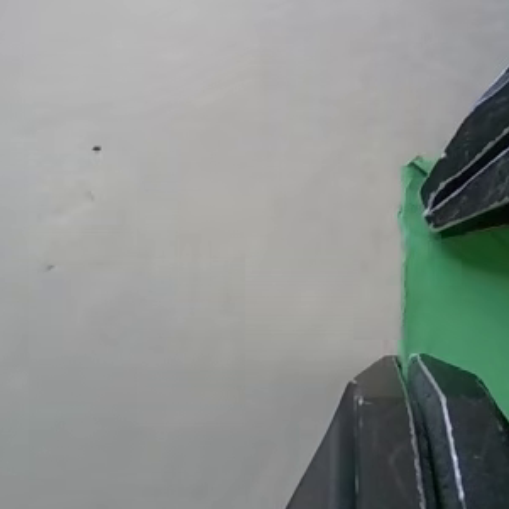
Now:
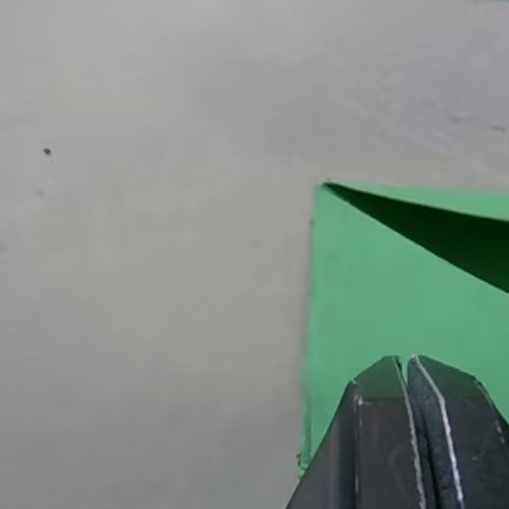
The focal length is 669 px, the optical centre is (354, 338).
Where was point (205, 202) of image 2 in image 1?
[275, 196]
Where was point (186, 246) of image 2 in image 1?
[256, 250]
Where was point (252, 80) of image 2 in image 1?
[321, 47]
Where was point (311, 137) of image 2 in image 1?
[394, 111]
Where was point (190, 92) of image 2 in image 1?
[251, 66]
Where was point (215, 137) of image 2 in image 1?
[282, 118]
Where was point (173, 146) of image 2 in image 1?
[235, 132]
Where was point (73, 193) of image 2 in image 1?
[126, 195]
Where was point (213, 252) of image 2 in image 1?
[287, 257]
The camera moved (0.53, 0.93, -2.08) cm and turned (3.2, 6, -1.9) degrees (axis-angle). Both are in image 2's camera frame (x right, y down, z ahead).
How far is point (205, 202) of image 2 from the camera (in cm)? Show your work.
Match in image 1: (275, 196)
Lens distortion: small
With the camera's turn undone = (275, 196) rotated by (-3.2, -6, 1.9) degrees = (208, 229)
Shift in y = 229 - 202 = 27 px
Pixels from centre = 229 - 338 = -109 px
Depth = (focal length * move down - pixels from centre * move ahead) / shift = (669 * 0.93 - (-109) * (-2.08)) / 27 = (622.17 - 226.72) / 27 = 395.45 / 27 = 14.6 cm
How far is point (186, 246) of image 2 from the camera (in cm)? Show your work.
Match in image 1: (256, 250)
Lens distortion: small
With the camera's turn undone = (256, 250) rotated by (-3.2, -6, 1.9) degrees = (186, 282)
Shift in y = 282 - 246 = 36 px
Pixels from centre = 282 - 338 = -56 px
Depth = (focal length * move down - pixels from centre * move ahead) / shift = (669 * 0.93 - (-56) * (-2.08)) / 36 = (622.17 - 116.48) / 36 = 505.69 / 36 = 14.0 cm
